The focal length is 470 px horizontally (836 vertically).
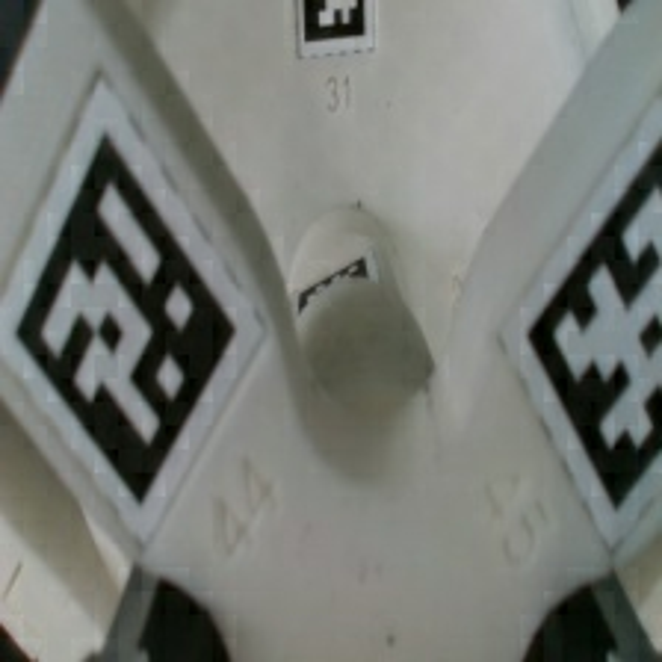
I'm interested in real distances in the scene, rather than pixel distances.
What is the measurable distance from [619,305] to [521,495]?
18 mm

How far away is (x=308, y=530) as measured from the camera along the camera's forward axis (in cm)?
6.5

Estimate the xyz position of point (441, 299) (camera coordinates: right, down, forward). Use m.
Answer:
(0.039, -0.005, 0.173)

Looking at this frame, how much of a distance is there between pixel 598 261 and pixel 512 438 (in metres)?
0.02

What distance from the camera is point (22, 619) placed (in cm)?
15.8

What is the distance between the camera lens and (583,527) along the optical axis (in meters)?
0.07

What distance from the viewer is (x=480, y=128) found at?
0.532 ft

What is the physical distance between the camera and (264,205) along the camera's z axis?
0.16m

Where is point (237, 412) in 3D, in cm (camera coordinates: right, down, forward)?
(-1.3, 0.6, 6.1)

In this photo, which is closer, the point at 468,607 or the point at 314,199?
the point at 468,607

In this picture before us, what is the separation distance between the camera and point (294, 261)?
0.17 metres

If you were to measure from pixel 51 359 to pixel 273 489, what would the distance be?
2.9 cm

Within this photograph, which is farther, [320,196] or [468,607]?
[320,196]

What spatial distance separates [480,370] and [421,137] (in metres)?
0.11

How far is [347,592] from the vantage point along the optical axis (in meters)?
0.07

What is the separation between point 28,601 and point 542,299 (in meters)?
0.17

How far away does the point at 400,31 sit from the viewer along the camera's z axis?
0.16 meters

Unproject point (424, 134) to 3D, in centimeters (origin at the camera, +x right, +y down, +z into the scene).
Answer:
(3.1, -3.7, 16.2)

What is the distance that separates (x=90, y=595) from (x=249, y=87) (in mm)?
115

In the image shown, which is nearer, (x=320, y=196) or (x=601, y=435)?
(x=601, y=435)

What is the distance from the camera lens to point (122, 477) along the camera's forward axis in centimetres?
6.2
